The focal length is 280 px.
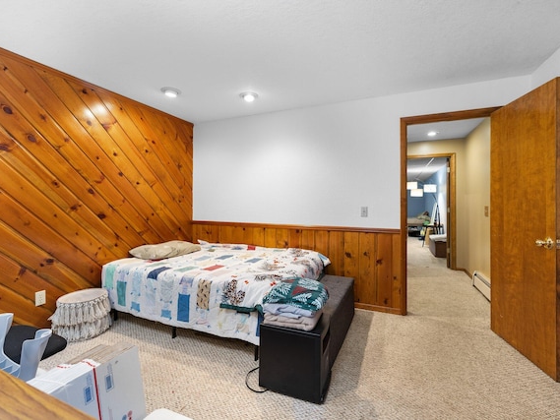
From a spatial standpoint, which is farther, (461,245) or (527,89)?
(461,245)

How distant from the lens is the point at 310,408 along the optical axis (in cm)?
166

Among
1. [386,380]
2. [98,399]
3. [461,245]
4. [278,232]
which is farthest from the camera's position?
[461,245]

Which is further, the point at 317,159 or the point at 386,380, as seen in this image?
the point at 317,159

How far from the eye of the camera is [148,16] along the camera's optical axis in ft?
5.83

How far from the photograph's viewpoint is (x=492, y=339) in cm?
248

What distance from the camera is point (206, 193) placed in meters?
4.14

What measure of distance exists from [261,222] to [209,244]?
81 centimetres

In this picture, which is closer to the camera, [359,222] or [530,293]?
[530,293]

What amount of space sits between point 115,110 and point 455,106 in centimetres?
361

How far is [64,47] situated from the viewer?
7.02 ft

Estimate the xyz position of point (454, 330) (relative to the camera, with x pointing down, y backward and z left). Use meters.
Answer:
(1.15, -2.64, -1.66)

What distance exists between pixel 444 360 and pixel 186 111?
381 cm

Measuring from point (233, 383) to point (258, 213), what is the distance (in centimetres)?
221

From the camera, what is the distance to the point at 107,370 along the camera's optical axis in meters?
1.04

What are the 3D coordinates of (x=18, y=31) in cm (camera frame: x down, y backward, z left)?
(-125, -194, 184)

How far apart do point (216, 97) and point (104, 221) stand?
5.98ft

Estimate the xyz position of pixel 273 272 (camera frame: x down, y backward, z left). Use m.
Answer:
(0.57, -2.49, 0.06)

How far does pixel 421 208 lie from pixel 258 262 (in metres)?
12.1

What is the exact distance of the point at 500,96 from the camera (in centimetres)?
270

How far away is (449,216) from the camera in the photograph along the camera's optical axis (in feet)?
16.5

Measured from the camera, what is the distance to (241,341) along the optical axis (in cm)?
248

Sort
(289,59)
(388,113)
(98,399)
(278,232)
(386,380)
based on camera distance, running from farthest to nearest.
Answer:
(278,232) > (388,113) > (289,59) > (386,380) > (98,399)
